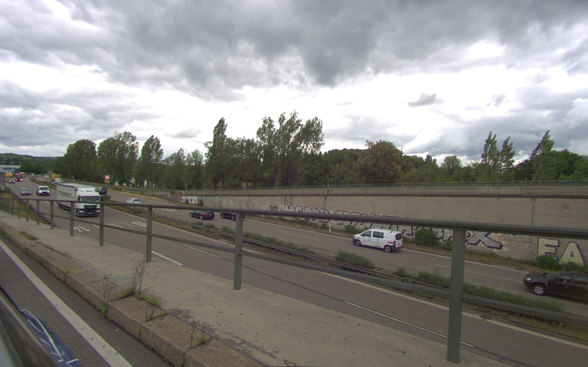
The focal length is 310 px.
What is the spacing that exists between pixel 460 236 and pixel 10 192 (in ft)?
306

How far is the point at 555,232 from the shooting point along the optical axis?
25390 millimetres

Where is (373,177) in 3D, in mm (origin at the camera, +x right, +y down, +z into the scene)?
(12498, -677, 45613)

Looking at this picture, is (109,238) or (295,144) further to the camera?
(295,144)

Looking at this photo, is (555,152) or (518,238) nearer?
(518,238)

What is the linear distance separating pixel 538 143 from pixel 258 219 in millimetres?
37452

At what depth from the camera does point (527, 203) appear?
26644 mm

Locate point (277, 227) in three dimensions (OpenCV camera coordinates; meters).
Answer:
(-1.63, 5.99, 41.86)

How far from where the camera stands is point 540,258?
25652mm

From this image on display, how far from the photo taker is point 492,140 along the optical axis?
37.9 metres

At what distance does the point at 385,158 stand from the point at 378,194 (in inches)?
468

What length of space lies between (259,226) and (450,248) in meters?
23.2

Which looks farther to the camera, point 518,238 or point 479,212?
point 479,212

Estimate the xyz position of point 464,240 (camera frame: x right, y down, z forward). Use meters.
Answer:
(17.11, 5.50, 29.82)

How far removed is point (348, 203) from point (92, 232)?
29472 millimetres

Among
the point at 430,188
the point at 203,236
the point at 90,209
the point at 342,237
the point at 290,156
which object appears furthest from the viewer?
the point at 290,156

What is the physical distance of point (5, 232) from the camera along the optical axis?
10007 mm

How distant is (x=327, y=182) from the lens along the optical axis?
53277 mm

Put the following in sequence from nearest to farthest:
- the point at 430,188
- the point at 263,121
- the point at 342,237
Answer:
the point at 342,237 → the point at 430,188 → the point at 263,121

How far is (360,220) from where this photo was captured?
37.3m

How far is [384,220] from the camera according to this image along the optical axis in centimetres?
3535

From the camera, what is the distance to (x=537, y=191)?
31.2 metres

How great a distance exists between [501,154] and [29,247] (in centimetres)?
5079
